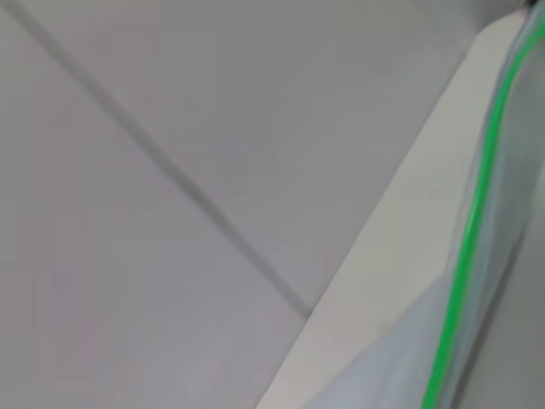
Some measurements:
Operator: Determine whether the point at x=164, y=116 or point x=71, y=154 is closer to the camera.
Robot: Point x=71, y=154
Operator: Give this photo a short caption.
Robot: Close-up of pale surfaces and a coloured edge
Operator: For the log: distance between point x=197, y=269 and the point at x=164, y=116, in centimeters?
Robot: 11.7cm
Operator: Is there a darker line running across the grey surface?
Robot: Yes, a darker grey line runs diagonally across it.
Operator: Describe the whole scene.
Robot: A smooth grey surface with a darker line across it fills most of the left side of the view. Next to it is an off-white band, and on the right there is a pale, slightly see-through item with a bright green edge. The picture is blurry and taken at a tilt.
